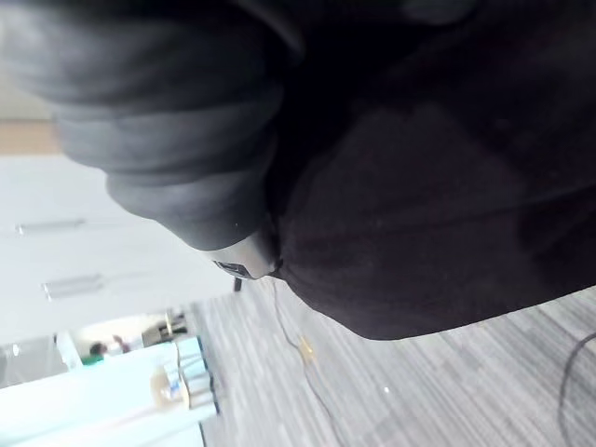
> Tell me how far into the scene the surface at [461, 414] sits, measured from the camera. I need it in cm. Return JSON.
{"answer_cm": 71.9}
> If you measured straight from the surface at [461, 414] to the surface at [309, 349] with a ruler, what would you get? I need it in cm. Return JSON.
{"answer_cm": 78.5}
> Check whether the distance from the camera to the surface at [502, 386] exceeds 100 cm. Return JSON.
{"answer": false}
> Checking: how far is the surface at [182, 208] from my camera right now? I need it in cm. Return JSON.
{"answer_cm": 6.5}
